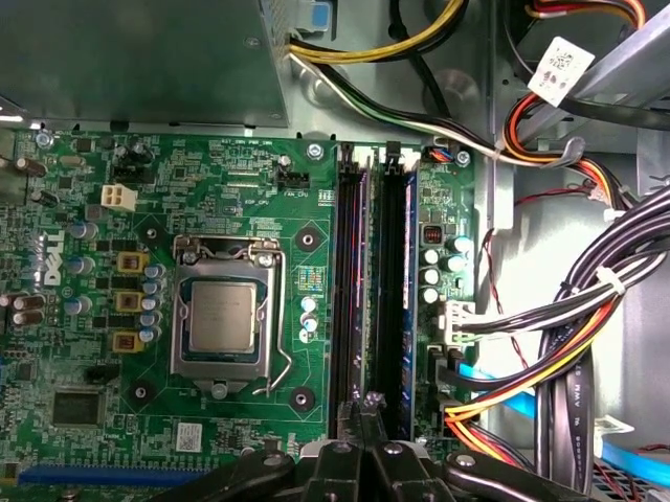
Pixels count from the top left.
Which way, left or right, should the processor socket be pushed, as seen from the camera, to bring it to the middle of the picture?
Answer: Right.
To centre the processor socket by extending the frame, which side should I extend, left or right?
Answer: Left.
